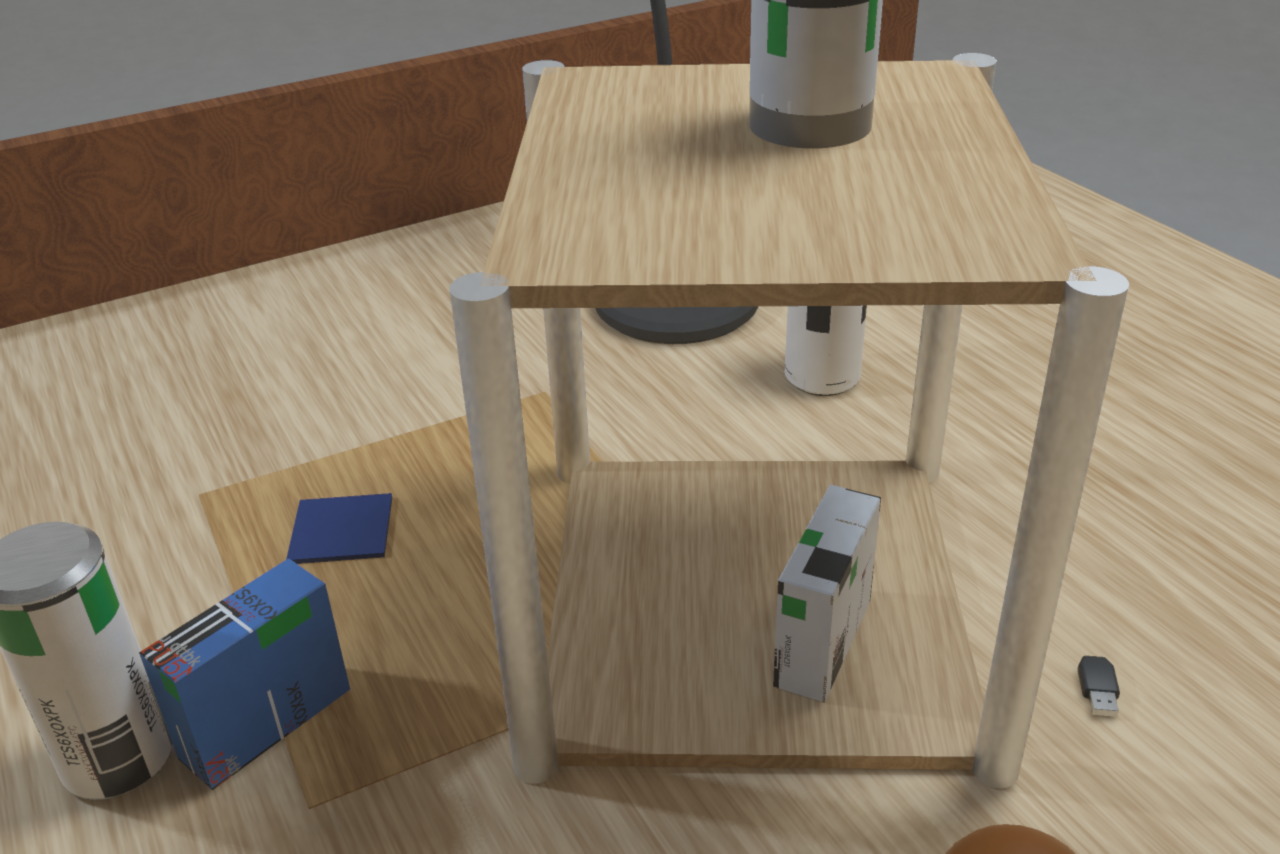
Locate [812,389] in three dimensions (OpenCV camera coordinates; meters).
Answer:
(0.118, -0.026, 0.847)

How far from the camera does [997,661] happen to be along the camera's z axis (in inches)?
21.28

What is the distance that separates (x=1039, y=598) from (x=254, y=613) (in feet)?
1.161

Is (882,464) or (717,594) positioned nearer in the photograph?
(717,594)

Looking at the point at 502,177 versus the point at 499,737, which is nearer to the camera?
the point at 499,737

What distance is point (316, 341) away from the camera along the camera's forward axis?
93.3 centimetres

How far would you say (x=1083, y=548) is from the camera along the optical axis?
71.6 centimetres

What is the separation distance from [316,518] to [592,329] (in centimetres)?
27.7

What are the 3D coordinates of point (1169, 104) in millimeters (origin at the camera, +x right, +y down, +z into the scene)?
(1285, -783, 2997)

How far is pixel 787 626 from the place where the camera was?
1.947 ft

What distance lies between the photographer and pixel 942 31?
3.498 metres

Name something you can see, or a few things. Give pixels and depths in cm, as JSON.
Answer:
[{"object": "tile", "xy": [340, 528], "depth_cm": 74.3}, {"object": "can", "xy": [78, 661], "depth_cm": 53.8}]

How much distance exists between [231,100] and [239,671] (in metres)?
0.558

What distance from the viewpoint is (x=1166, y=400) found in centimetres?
83.6

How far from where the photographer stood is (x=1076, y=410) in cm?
45.5

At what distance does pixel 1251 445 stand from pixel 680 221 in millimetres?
495

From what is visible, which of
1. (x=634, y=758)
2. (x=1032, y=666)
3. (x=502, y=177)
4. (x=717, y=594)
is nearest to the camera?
(x=1032, y=666)

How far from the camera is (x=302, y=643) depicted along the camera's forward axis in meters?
0.601
